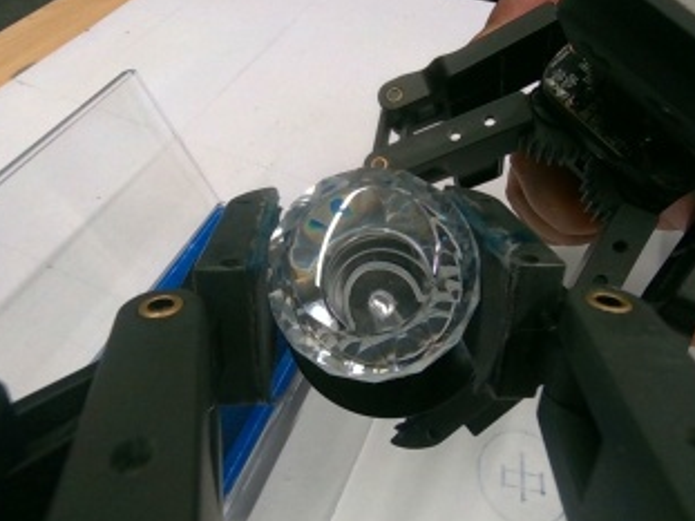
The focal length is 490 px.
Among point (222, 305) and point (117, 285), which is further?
point (117, 285)

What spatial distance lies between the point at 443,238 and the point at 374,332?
0.076 ft

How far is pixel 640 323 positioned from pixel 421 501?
0.513ft

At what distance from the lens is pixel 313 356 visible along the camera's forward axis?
0.291 feet

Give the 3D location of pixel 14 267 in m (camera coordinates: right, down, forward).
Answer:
(-0.133, 0.003, 0.188)

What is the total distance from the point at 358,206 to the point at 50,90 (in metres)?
0.356

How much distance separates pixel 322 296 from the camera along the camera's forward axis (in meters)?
0.093

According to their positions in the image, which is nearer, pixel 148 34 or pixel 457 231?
pixel 457 231

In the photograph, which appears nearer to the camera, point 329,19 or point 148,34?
point 148,34

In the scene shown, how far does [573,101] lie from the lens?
0.129 m

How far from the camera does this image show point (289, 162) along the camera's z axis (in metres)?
0.316

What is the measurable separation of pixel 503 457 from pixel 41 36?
492 mm

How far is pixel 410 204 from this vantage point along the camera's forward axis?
0.097 metres

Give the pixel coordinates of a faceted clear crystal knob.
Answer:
[374, 287]

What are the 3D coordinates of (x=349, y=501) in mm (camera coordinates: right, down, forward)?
(1, 100, 199)

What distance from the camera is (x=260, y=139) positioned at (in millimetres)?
327

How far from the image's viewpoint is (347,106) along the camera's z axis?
0.352 meters

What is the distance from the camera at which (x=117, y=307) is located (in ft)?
0.813
